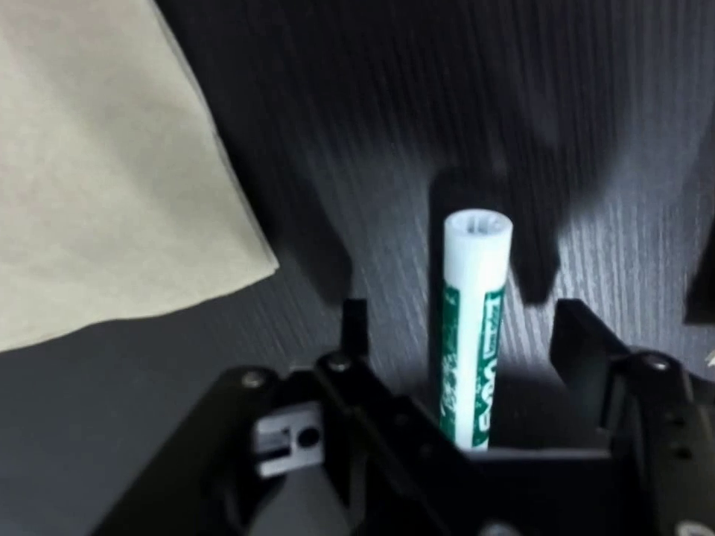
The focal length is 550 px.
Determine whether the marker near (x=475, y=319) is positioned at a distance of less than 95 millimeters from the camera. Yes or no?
No
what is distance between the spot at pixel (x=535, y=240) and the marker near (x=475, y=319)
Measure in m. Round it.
My estimate is 0.03 meters.
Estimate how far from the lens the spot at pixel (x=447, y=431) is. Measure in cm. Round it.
18 centimeters from the camera.
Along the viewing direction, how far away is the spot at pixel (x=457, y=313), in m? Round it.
Estimated at 0.16 meters.
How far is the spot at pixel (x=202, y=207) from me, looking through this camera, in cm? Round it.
The camera is 15 centimeters from the spot at pixel (x=202, y=207).
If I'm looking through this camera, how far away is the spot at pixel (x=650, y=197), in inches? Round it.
About 6 inches from the camera.
